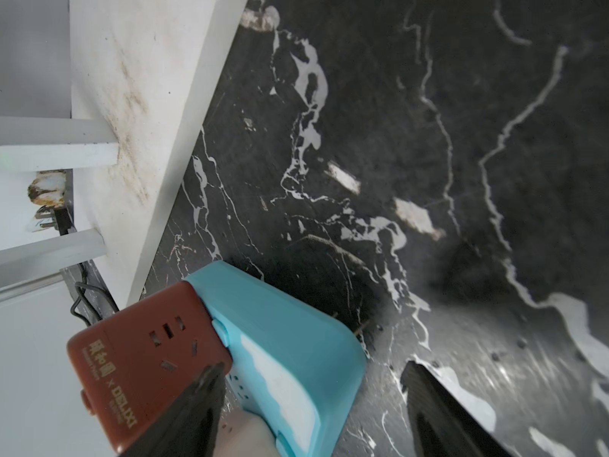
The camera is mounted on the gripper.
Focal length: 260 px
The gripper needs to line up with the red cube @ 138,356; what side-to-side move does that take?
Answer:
85 millimeters to the left to line up with the red cube @ 138,356.
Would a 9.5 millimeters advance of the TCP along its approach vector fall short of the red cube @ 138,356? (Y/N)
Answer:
Y
